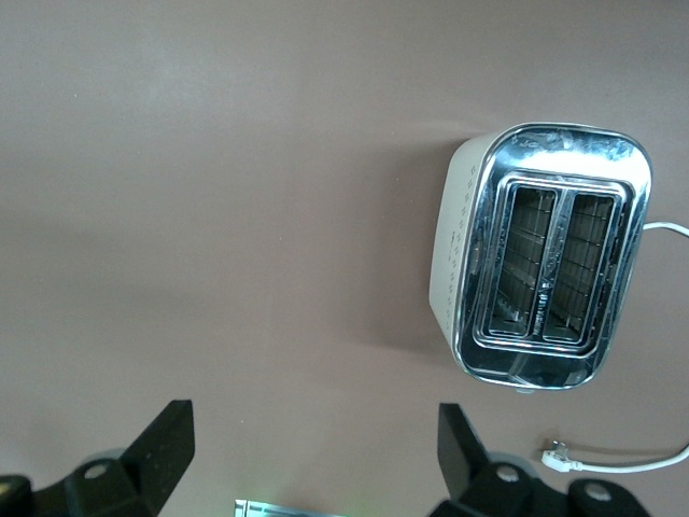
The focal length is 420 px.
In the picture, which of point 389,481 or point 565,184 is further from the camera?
point 389,481

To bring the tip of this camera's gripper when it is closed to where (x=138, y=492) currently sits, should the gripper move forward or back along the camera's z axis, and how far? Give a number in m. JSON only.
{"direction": "back", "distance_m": 0.051}

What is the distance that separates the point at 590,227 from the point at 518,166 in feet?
0.346

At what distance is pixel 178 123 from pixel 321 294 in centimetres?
29.6

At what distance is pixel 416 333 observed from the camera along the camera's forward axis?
23.25 inches

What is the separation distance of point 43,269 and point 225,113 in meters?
0.347

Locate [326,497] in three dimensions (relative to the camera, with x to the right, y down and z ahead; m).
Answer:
(-0.033, 0.374, 0.653)

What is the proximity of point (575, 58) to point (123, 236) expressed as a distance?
0.634m

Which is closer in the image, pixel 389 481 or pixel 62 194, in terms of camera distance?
pixel 62 194

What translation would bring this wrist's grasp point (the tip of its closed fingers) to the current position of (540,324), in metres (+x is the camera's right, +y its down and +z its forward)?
(0.196, 0.002, 0.233)

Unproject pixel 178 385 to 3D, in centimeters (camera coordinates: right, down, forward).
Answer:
(-25.3, 18.7, 62.1)

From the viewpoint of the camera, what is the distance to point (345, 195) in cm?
55.4

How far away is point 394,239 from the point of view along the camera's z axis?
56.4cm

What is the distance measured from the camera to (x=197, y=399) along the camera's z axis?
24.57 inches

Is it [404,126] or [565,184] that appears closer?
[565,184]

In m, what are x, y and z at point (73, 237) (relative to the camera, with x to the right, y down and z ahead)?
(-0.383, -0.032, 0.578)

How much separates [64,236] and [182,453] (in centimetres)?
56.2

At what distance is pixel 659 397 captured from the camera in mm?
597

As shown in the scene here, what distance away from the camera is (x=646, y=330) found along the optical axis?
577 millimetres

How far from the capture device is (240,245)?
0.572m

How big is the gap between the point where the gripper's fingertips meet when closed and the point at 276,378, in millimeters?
473

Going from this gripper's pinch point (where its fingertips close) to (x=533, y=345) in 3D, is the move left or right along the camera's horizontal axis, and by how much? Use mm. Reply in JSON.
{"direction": "right", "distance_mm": 189}

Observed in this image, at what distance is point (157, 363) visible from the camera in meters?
0.615

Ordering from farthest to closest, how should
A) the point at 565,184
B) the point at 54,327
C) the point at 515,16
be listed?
the point at 54,327
the point at 515,16
the point at 565,184

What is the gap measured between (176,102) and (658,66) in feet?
1.986

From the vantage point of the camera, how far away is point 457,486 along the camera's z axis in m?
0.123

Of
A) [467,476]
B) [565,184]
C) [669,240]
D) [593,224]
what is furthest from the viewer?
[669,240]
